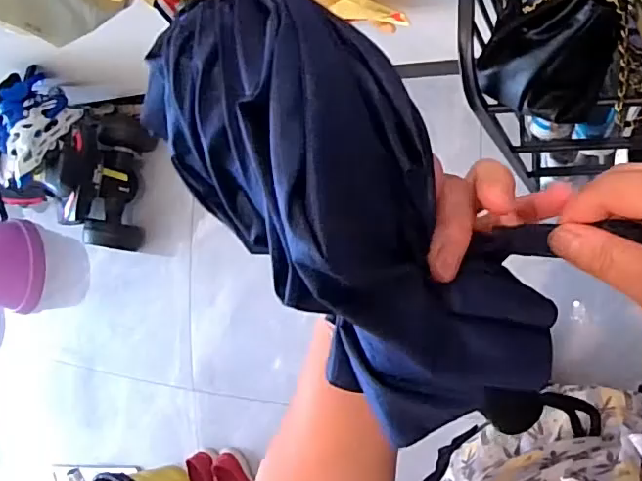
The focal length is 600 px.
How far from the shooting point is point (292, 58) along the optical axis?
0.17 meters

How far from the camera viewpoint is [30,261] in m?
2.00

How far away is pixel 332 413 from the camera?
1.099 feet

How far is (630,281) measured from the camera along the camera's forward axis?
0.23 metres

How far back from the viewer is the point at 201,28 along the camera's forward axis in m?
0.19

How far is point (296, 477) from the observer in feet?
1.11

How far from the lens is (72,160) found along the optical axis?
1574 mm

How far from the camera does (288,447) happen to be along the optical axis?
0.34m
